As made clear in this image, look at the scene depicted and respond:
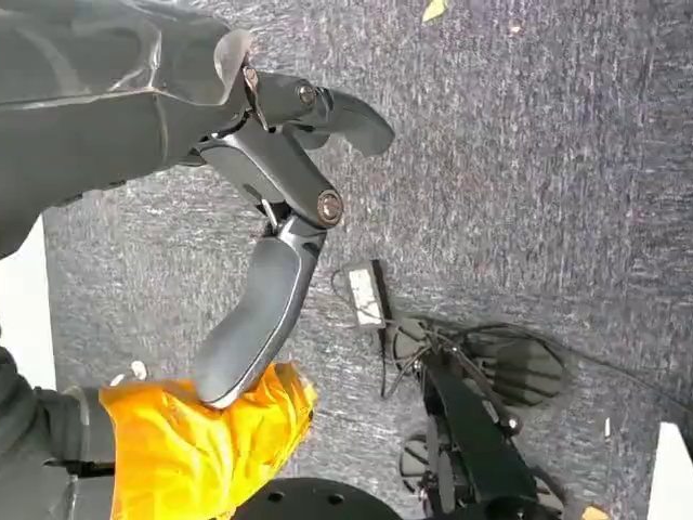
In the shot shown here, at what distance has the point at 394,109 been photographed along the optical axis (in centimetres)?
69.7

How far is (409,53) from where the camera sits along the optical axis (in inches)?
26.54

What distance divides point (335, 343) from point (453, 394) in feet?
1.10

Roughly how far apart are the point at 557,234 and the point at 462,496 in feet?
1.24

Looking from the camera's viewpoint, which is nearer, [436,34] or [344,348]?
[436,34]

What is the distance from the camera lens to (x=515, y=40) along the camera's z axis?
606mm

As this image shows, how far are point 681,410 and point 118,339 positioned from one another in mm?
1115

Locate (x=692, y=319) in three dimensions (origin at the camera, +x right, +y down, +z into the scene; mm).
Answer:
(403, 69, 562)

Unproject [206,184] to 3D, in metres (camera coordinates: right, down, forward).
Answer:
(-0.278, -0.149, 0.903)

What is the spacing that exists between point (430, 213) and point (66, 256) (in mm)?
1006

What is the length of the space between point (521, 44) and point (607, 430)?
0.51 metres

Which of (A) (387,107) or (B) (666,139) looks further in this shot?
(A) (387,107)

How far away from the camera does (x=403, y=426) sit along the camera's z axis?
767mm

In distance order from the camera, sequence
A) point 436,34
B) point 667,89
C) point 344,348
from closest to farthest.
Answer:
point 667,89
point 436,34
point 344,348

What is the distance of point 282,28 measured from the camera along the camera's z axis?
767 millimetres

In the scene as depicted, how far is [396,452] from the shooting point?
78.1 cm

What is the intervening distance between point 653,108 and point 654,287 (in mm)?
208

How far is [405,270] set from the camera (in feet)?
2.38

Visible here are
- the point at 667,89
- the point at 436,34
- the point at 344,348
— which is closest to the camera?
the point at 667,89

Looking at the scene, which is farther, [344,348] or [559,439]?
[344,348]

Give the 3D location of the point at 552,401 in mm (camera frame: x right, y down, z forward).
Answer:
(281, 193, 649)

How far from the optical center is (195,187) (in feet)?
3.01

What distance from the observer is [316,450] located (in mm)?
858
